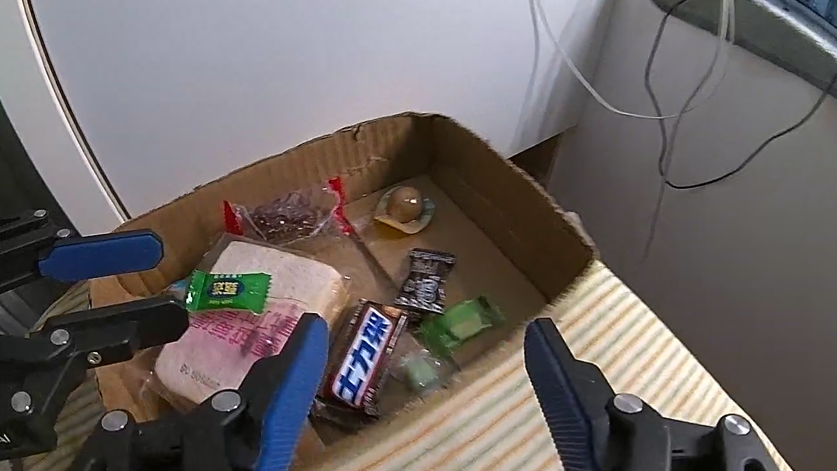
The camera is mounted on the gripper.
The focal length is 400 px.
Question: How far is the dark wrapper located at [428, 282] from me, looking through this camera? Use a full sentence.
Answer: The camera is separated from the dark wrapper located at [428, 282] by 23.9 cm.

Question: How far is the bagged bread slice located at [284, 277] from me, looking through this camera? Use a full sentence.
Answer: The camera is separated from the bagged bread slice located at [284, 277] by 21.1 cm.

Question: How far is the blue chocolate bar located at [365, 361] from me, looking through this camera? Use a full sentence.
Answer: The camera is separated from the blue chocolate bar located at [365, 361] by 19.7 cm.

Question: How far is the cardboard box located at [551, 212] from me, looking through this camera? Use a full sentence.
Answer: The camera is separated from the cardboard box located at [551, 212] by 22.3 cm.

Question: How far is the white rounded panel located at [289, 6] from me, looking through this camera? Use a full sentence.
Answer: The camera is separated from the white rounded panel located at [289, 6] by 24.2 cm.

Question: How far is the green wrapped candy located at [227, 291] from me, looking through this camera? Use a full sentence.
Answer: The camera is separated from the green wrapped candy located at [227, 291] by 19.0 cm.

